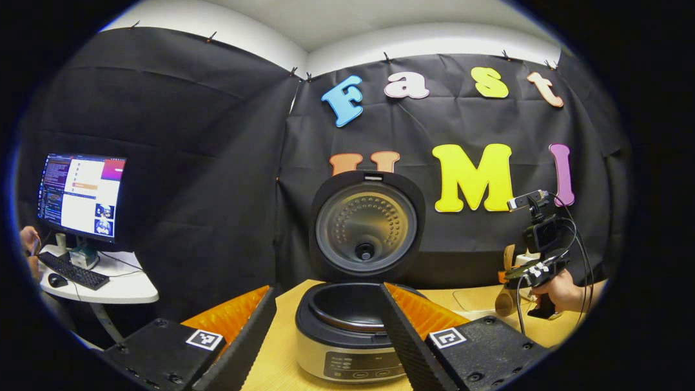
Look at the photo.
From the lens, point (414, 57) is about 33.2 inches away.
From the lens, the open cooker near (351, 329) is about 7.1 inches away.
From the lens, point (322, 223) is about 13.9 inches away.
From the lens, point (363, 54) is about 54.6 inches away.
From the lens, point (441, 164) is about 27.7 inches away.
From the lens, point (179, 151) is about 22.6 inches away.
